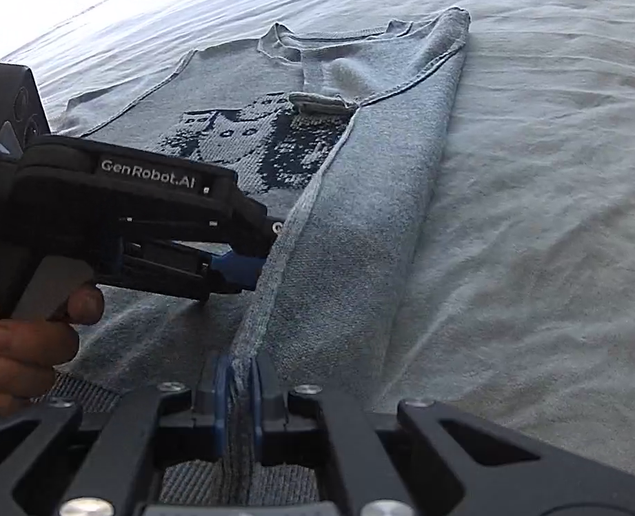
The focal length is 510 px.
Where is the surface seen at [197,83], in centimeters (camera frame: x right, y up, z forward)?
(-12.6, 18.9, 52.1)

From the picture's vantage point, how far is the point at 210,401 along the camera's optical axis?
0.094 metres

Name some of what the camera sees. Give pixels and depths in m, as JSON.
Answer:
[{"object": "sweater", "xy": [371, 170], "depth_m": 0.298}]

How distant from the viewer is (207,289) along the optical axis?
0.827 ft

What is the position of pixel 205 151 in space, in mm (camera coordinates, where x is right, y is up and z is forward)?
(-89, 85, 396)

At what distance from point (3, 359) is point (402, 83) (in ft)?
1.101

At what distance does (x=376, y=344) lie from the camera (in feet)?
0.705

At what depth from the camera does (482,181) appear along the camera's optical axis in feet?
0.944

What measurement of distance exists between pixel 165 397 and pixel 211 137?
351 mm

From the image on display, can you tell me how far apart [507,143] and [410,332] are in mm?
161

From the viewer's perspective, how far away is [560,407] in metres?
0.178

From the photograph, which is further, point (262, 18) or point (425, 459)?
point (262, 18)

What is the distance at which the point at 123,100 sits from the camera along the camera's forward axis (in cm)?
55.1

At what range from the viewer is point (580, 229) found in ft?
0.793

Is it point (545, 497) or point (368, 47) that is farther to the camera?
point (368, 47)

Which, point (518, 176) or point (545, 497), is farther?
point (518, 176)

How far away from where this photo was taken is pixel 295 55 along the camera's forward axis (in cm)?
51.2

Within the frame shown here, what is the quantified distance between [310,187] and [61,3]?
2065 millimetres
